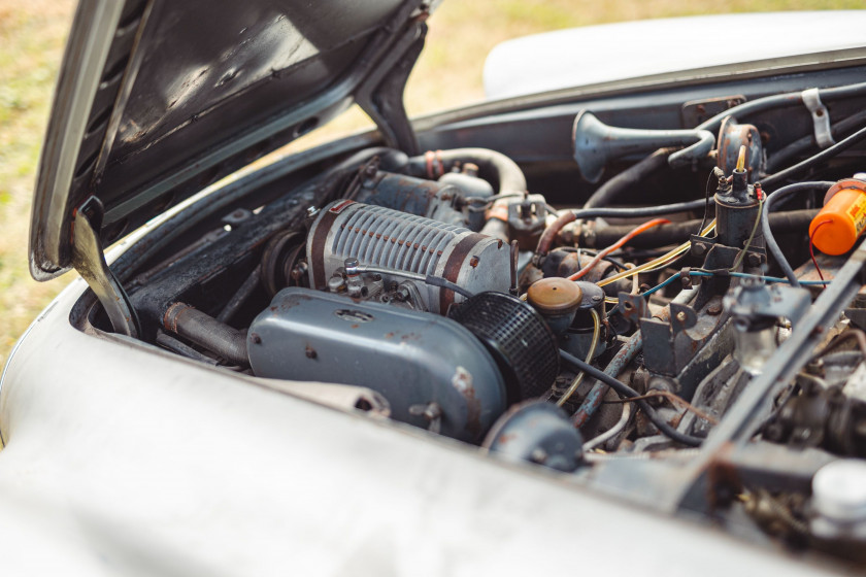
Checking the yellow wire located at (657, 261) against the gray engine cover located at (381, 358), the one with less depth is the gray engine cover.
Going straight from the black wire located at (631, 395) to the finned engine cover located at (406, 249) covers 31 cm.
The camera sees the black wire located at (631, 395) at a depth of 130 cm.
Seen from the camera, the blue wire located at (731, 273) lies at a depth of 138 cm.
